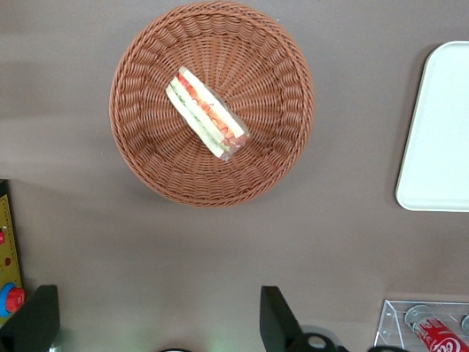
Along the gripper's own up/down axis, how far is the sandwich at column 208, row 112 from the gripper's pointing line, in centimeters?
Around 9.3 centimeters up, I think.

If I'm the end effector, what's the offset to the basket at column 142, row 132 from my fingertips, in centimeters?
You'd move 5.8 centimeters to the left, 6.4 centimeters up and 40.2 centimeters forward.

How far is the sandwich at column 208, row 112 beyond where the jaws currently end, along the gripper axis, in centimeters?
Around 31.0 centimeters forward.

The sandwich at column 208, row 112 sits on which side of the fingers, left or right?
Confirmed: right.

